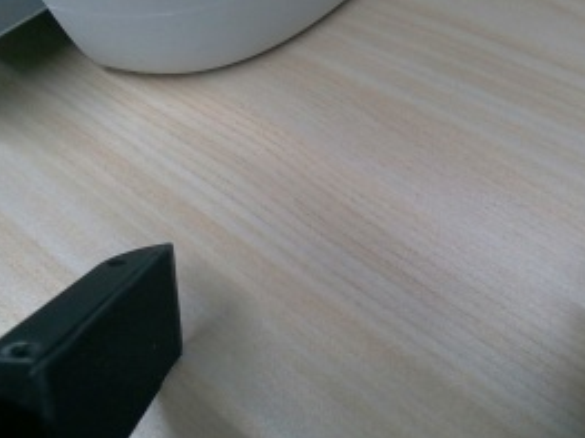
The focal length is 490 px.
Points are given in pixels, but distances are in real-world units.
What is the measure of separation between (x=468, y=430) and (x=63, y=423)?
69 mm

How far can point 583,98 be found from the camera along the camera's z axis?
0.399 feet

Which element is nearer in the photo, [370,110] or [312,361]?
[312,361]

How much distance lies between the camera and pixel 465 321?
9.8 centimetres

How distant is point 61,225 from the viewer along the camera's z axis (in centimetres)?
12.0

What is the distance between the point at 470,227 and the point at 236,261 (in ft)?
0.176

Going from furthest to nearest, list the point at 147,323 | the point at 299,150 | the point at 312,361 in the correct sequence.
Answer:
the point at 299,150
the point at 312,361
the point at 147,323

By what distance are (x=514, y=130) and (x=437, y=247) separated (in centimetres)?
4.1

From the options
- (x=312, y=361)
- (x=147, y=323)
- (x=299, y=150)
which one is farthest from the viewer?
(x=299, y=150)

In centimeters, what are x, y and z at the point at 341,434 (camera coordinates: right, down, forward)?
(0.9, 4.1, 9.0)

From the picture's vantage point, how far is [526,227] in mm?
106

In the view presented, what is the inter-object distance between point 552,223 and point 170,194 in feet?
0.298

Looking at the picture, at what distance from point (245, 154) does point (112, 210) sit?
0.112 ft

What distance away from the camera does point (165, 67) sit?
132mm

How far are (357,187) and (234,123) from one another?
0.037m

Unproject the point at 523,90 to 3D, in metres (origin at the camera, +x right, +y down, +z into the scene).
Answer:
(0.063, -0.035, 0.125)

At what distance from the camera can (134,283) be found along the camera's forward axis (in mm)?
72

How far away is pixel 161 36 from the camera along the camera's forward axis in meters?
0.122

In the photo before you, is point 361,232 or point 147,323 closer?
point 147,323

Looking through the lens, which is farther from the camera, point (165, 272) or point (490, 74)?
point (490, 74)

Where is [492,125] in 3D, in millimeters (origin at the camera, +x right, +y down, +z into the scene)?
(52, -24, 120)

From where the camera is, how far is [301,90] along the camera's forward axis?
0.434 ft

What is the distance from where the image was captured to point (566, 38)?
5.21 inches
